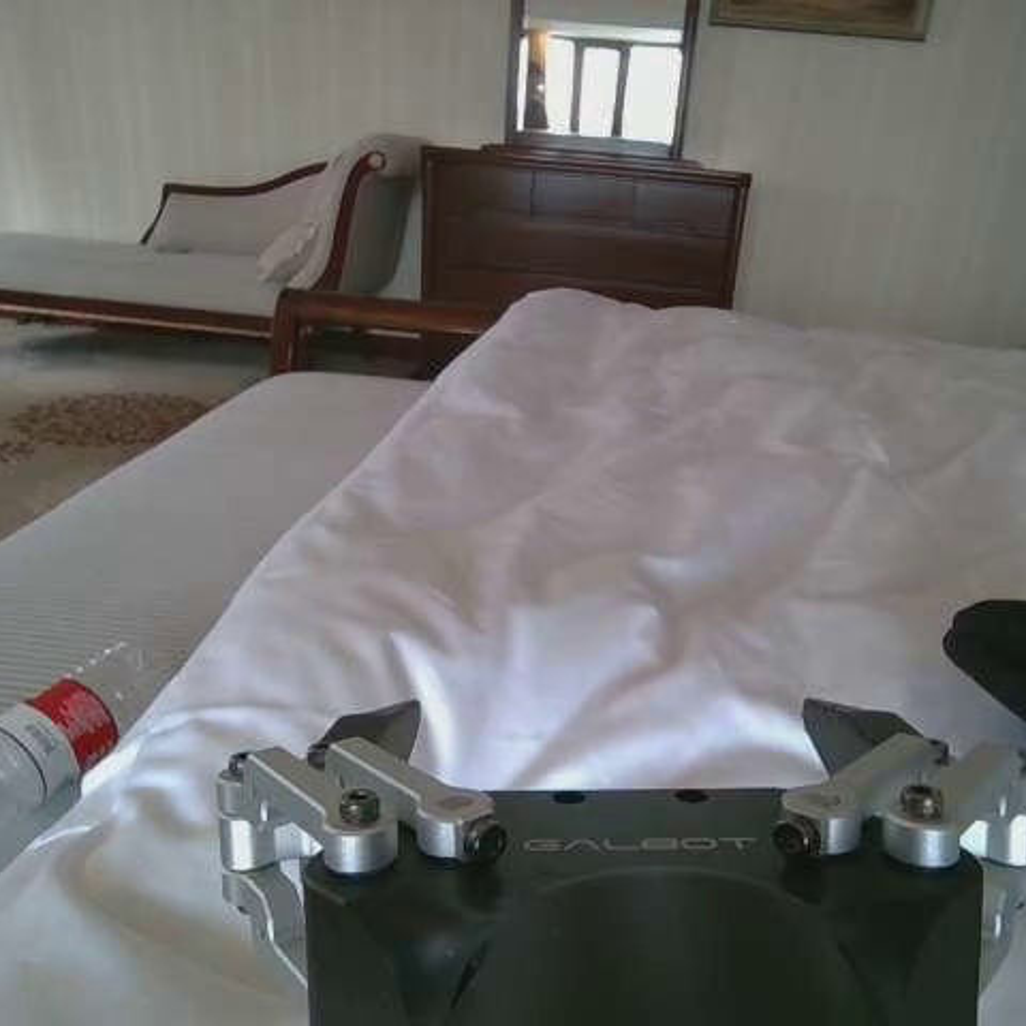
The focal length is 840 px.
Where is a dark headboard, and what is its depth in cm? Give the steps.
Location: (518, 223)
Edge pixels: (424, 227), (742, 227)
Size in pixels = 742 - 424 = 318 px
Actual size ≈ 114.3 cm
Distance = focal length · actual size / size in pixels = 840 · 114.3 / 318 = 301.9 cm
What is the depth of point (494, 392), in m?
0.903
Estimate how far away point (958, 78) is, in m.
3.150
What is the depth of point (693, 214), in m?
2.973
